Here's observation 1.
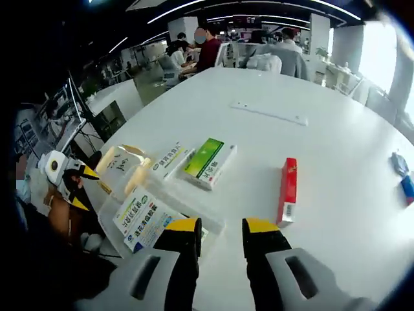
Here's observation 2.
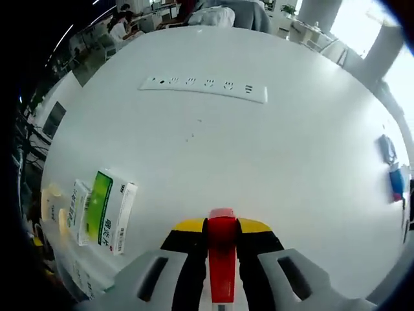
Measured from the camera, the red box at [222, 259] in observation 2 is 8.8 centimeters away.
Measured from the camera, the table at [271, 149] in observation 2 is 21.6 centimeters away.
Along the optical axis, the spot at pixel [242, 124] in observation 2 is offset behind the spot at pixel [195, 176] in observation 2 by 3.6 centimeters.
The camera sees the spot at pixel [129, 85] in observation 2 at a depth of 27.2 centimeters.
